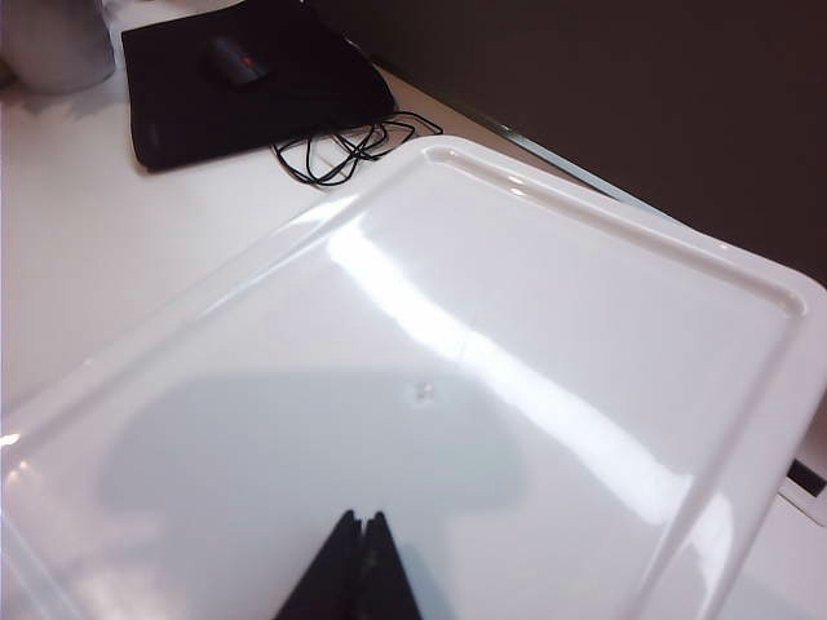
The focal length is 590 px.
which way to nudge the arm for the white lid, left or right Left
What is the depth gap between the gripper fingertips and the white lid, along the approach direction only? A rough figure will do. 2 cm
